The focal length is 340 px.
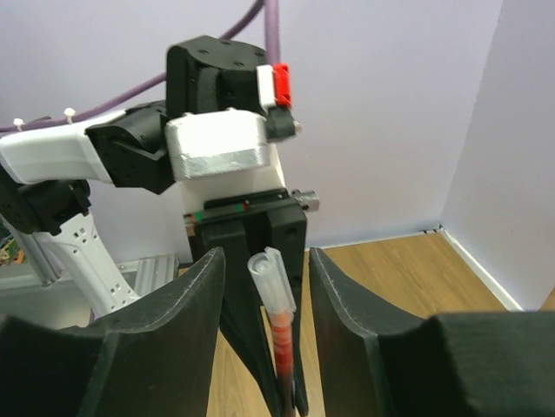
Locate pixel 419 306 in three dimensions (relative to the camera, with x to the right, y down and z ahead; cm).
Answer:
(30.9, 21.4, 73.5)

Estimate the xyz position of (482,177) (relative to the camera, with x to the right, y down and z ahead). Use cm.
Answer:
(48.7, -7.4, 80.1)

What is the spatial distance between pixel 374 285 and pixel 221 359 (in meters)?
0.375

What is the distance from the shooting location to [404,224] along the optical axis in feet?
3.190

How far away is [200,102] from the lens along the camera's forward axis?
0.694 ft

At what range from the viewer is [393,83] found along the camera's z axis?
2.389 feet

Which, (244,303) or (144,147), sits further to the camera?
(144,147)

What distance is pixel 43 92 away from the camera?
0.621m

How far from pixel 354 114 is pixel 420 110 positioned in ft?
0.527

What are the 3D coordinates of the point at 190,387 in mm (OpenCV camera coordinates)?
(-23, 48, 90)

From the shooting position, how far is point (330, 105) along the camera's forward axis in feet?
2.405

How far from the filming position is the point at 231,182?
0.189 meters

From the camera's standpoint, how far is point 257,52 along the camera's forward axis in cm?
23.6

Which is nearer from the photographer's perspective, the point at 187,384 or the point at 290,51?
the point at 187,384

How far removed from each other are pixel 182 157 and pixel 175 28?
0.566 m

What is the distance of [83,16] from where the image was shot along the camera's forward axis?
566 mm

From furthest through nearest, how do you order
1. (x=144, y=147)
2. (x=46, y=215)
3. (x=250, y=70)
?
(x=46, y=215) > (x=144, y=147) > (x=250, y=70)

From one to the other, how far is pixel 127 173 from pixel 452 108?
0.761 m

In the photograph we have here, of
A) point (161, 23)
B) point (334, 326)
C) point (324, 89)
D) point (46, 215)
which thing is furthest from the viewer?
point (324, 89)

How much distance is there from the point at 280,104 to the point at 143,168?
6.15 inches

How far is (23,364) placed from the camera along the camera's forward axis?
3.8 centimetres

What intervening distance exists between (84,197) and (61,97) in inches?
11.12

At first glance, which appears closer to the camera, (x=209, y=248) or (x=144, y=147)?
(x=209, y=248)
